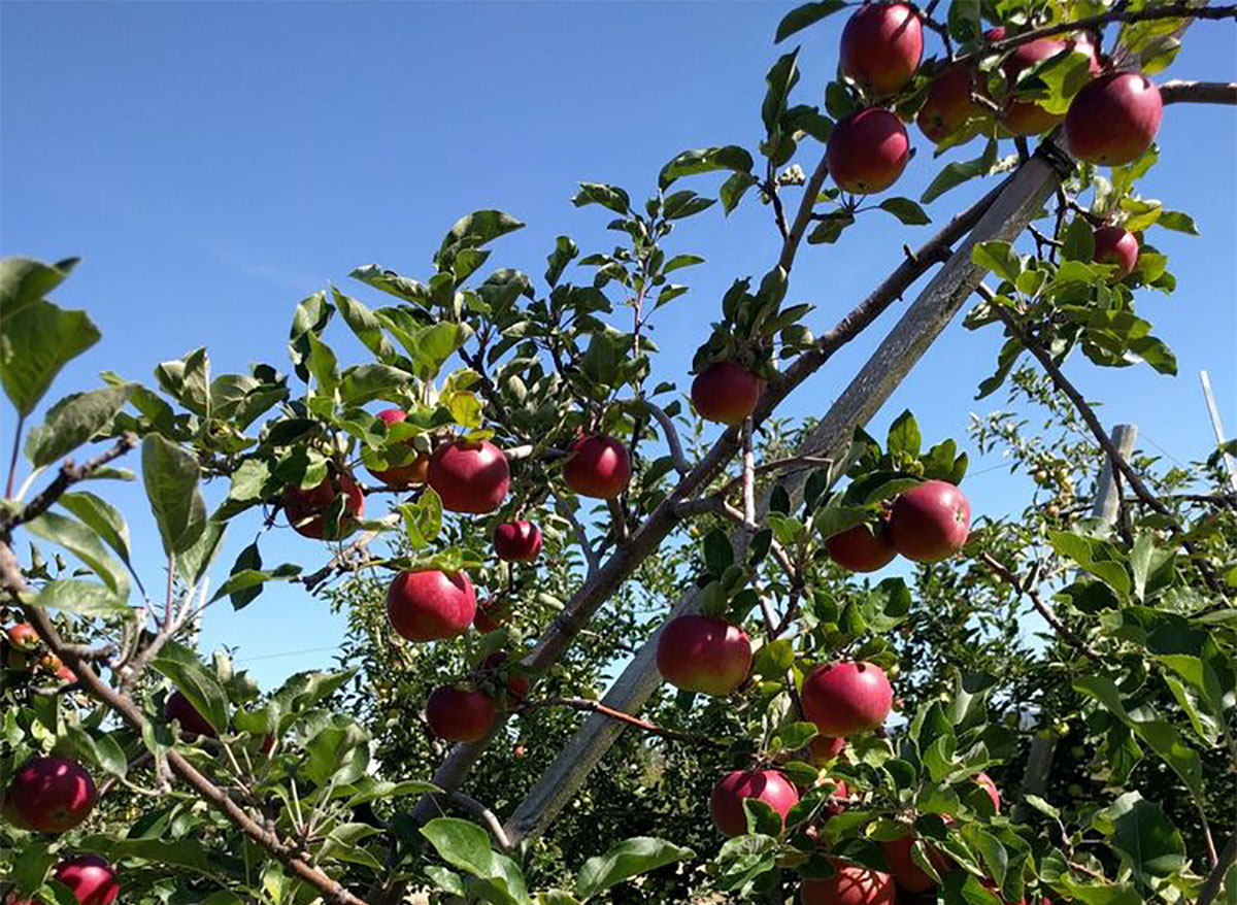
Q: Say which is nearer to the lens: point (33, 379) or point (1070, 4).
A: Point (33, 379)
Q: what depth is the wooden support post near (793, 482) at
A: 136 cm
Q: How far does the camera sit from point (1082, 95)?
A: 129 cm
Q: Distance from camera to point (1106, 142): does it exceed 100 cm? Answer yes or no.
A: Yes
